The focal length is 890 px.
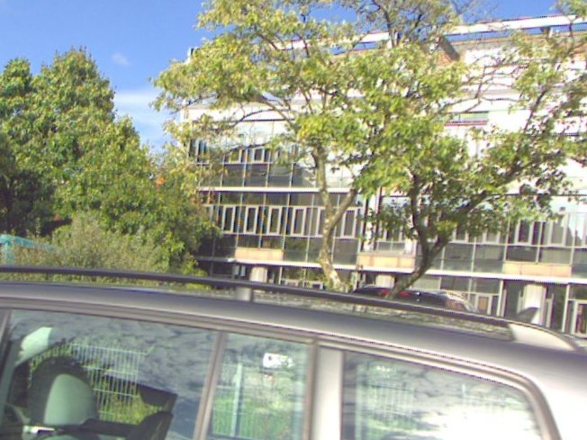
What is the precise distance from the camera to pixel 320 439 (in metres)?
1.97

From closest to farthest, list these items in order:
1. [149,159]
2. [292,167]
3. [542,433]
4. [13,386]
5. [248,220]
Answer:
[542,433], [13,386], [292,167], [149,159], [248,220]

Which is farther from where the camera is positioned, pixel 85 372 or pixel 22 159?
pixel 22 159

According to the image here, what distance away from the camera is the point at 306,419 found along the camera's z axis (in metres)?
1.99

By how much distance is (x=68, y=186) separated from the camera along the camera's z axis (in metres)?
42.6

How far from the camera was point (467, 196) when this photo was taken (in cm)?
897

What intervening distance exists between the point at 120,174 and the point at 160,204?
2.64 m

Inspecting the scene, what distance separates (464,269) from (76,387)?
43.5 m

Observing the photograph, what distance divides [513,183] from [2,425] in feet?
23.4

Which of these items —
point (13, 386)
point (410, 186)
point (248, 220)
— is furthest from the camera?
point (248, 220)

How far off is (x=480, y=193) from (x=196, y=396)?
6.03 metres

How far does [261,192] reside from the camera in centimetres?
4977

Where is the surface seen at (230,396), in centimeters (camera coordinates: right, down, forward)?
(-15, 40, 207)

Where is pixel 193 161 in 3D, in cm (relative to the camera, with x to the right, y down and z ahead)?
(-107, -59, 953)

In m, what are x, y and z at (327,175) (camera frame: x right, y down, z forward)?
(0.32, -0.46, 10.15)

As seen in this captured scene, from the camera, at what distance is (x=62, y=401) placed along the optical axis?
245 cm

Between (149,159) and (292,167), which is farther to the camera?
(149,159)

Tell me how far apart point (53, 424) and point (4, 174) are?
39.8m

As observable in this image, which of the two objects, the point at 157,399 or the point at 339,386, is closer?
the point at 339,386

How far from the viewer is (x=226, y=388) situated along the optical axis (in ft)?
7.06

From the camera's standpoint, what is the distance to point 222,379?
6.92ft

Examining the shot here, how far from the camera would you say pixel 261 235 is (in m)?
49.7

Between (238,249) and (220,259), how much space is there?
116 cm
